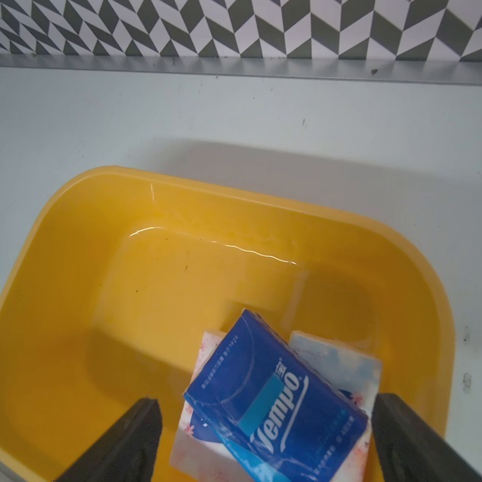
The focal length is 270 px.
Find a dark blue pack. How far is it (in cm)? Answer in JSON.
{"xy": [286, 424], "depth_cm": 12.8}
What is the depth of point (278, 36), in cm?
22.5
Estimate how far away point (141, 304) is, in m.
0.216
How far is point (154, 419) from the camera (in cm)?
9.7
